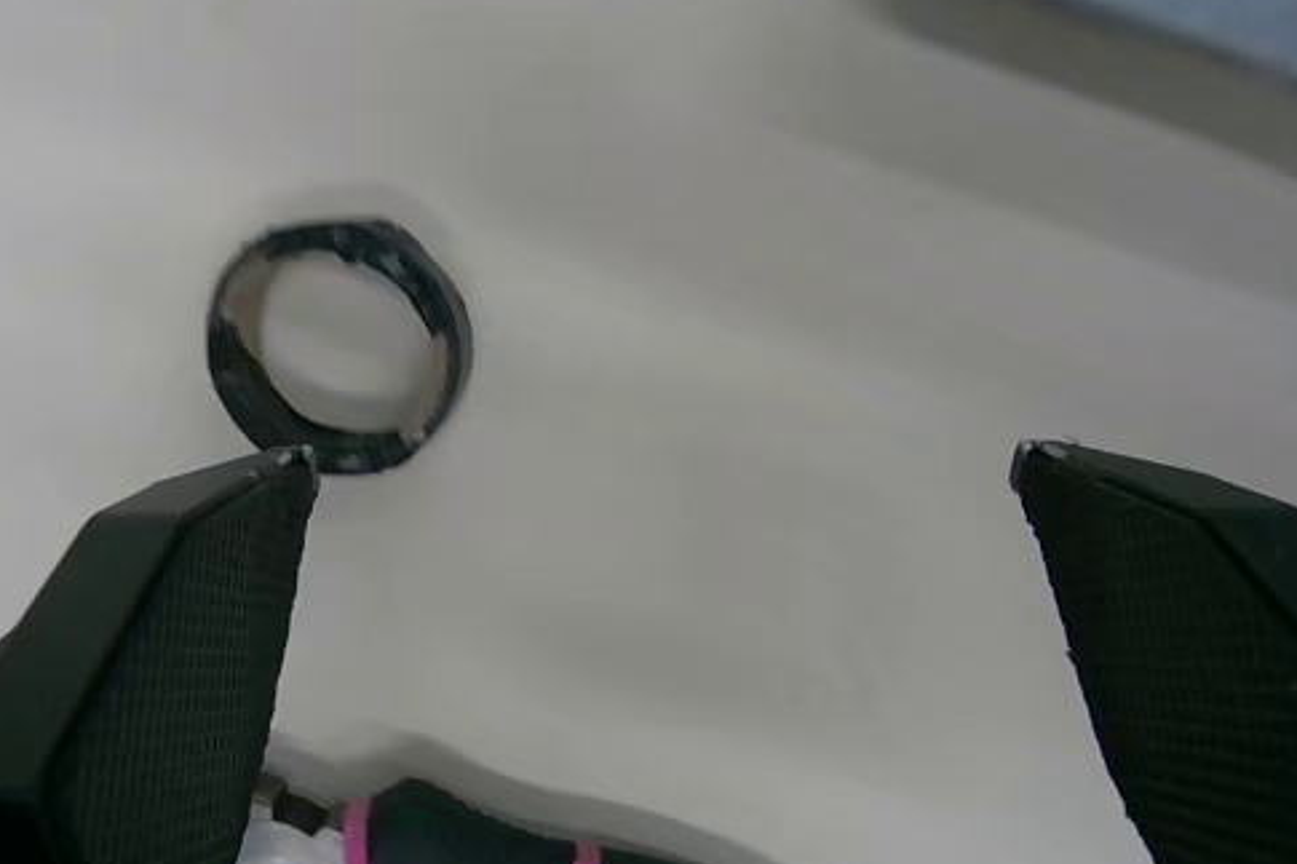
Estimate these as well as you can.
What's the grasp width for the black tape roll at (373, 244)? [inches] 2 inches
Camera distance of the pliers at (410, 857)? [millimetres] 182 millimetres
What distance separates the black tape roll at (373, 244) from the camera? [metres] 0.17 metres
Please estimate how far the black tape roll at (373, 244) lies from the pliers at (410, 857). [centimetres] 11 centimetres
